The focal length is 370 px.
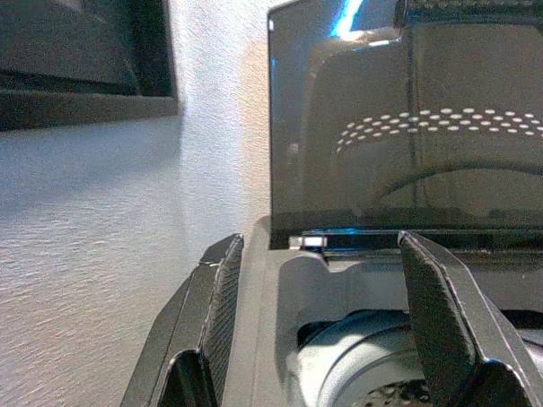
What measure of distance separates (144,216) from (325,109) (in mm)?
253

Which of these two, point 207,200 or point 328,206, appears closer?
point 328,206

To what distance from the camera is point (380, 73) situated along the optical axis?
0.402 meters

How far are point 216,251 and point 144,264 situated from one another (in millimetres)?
381

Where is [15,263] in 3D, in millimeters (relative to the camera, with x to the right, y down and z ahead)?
(-173, 40, 246)

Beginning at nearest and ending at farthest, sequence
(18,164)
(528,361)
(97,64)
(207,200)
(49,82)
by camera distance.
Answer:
(528,361) → (18,164) → (49,82) → (97,64) → (207,200)

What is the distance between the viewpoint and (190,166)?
596 millimetres

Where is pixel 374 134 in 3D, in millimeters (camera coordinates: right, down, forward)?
(120, -81, 420)

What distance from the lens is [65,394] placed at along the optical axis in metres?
0.291

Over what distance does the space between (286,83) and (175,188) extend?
0.255m

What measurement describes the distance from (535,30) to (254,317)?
41.0cm

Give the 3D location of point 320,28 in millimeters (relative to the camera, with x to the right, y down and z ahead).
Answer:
(54, -191, 392)

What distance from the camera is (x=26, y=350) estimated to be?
254mm

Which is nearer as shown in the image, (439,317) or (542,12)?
(439,317)

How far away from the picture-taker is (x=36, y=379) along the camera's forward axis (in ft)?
0.861

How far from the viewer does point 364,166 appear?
429mm

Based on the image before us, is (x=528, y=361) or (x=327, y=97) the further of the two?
(x=327, y=97)

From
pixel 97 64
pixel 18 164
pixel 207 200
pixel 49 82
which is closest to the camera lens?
pixel 18 164

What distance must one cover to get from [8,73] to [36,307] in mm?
179

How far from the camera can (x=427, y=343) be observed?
8.6 cm

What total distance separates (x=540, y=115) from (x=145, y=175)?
1.553ft

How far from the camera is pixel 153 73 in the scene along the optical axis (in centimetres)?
50.2

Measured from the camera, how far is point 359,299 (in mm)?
442
